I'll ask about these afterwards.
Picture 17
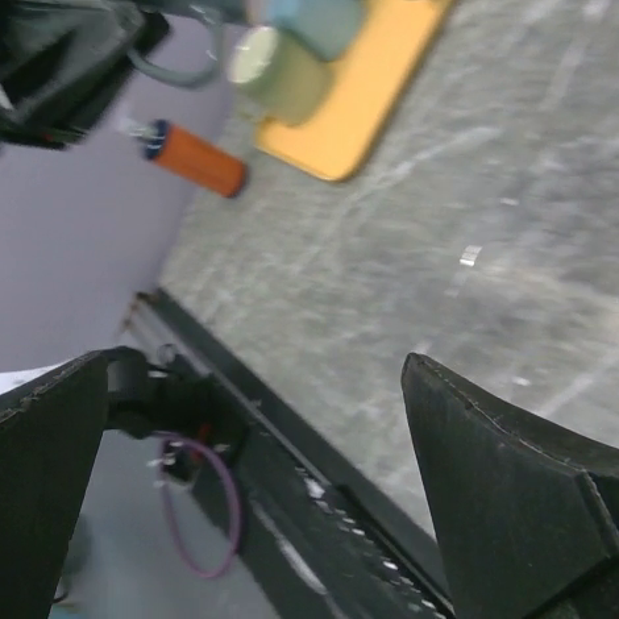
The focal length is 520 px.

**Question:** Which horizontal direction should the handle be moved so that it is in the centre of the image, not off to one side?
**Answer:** right

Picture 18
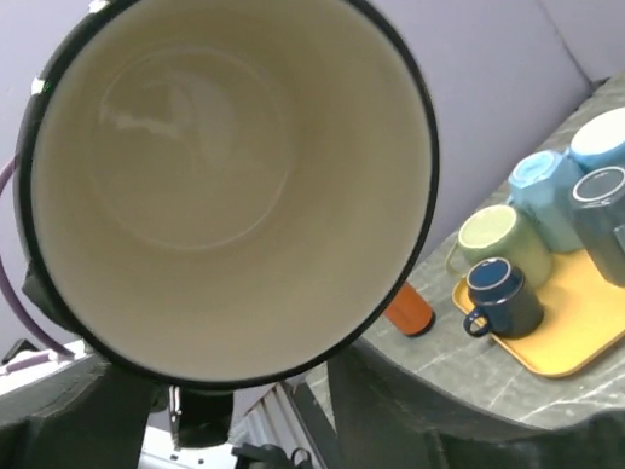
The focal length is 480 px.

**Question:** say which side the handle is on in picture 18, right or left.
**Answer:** right

